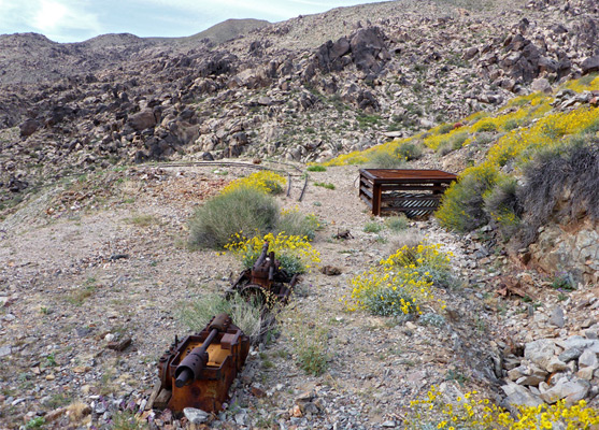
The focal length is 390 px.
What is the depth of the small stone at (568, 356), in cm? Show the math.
Edges: (558, 358), (582, 350)
Physical span ≈ 25.5 cm
Apparent span = √((582 - 558)² + (358 - 350)²) = 25 px
Distance from the camera = focal length × physical span / apparent span = 390 × 25.5 / 25 = 397.8 cm
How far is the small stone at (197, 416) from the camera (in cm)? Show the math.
Edges: (182, 412), (208, 417)
Physical span ≈ 21.0 cm
Apparent span = √((208 - 182)² + (417 - 412)²) = 26 px
Distance from the camera = focal length × physical span / apparent span = 390 × 21.0 / 26 = 315.0 cm
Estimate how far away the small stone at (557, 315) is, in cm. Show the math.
Edges: (557, 306), (557, 327)
Physical span ≈ 27.3 cm
Apparent span = 327 - 306 = 21 px
Distance from the camera = focal length × physical span / apparent span = 390 × 27.3 / 21 = 507.0 cm
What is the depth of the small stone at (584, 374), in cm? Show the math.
Edges: (576, 373), (593, 373)
Physical span ≈ 16.5 cm
Apparent span = 593 - 576 = 17 px
Distance from the camera = focal length × physical span / apparent span = 390 × 16.5 / 17 = 378.5 cm
